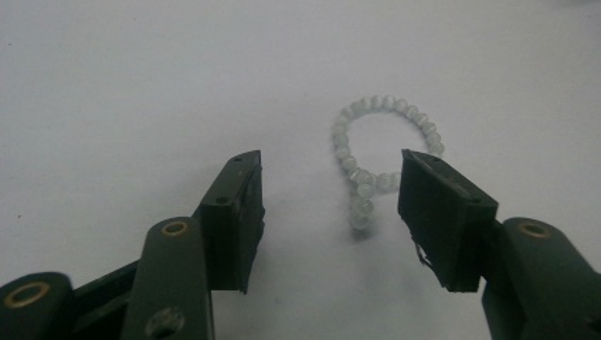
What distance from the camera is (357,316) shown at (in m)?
0.10

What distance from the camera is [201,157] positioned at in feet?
0.40

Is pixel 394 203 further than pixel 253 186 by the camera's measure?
Yes

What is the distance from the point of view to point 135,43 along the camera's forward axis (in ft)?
0.50

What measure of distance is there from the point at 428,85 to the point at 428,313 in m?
0.11

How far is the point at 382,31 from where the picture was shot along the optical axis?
0.579 ft

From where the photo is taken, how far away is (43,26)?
0.15 m

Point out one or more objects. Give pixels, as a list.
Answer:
- bracelet [383, 145]

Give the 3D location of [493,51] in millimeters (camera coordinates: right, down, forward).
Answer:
(114, -69, 177)

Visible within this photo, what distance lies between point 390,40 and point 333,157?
9.0cm

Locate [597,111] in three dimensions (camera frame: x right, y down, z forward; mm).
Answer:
(156, -30, 159)

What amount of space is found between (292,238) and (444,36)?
0.15 m

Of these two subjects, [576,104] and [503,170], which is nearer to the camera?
[503,170]

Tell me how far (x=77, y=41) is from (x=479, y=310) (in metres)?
0.21

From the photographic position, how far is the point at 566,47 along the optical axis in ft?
0.61

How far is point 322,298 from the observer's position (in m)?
0.10

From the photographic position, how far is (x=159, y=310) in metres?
0.05

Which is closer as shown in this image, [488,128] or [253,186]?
[253,186]
